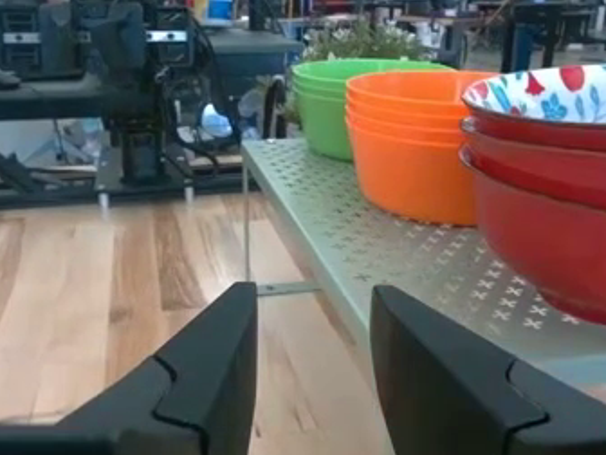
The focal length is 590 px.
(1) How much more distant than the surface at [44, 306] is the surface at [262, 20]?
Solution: 109.0 cm
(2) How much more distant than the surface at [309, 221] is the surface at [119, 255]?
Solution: 27.5 cm
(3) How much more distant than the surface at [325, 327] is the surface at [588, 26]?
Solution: 360.1 cm
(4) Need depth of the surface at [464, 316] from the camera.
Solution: 22.8 cm
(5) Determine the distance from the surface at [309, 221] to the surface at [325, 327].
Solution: 18.2 cm
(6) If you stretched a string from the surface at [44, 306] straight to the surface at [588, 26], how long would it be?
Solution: 442.5 cm
